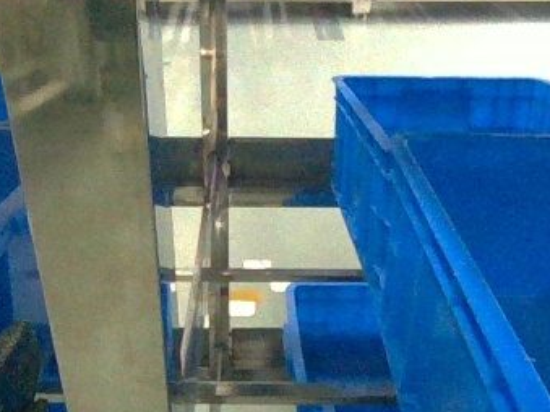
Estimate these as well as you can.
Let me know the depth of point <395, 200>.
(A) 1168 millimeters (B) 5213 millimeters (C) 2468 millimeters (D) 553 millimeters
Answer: D
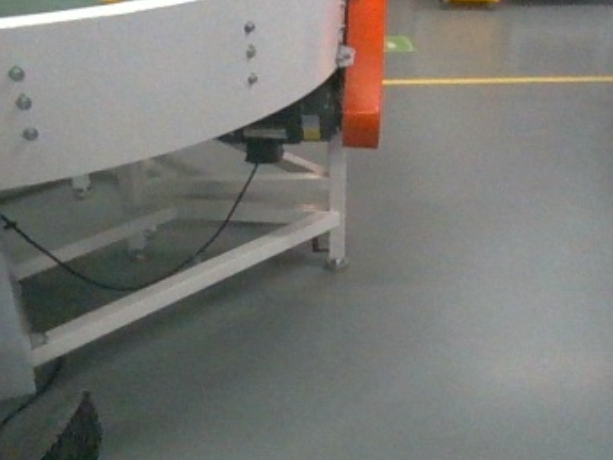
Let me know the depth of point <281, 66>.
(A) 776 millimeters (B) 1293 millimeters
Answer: B
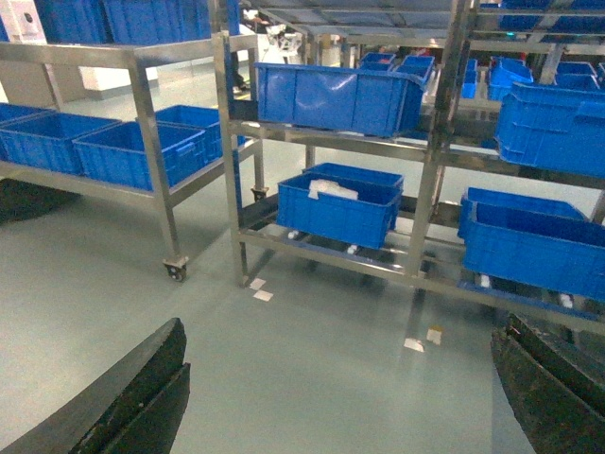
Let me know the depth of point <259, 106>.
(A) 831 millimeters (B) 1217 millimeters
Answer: B
